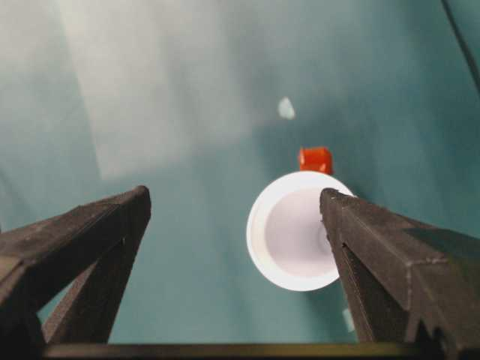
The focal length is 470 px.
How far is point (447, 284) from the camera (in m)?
0.06
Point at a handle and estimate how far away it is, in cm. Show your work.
Position in the image: (316, 160)
Opposite edges: (298, 160), (332, 160)
Size in the image = 332 − 298 = 34 px
True size ≈ 2.4 cm
Depth = focal length × true size / size in the image = 470 × 2.4 / 34 = 33.2 cm
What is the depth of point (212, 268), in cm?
41.4
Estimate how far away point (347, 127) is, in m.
0.40
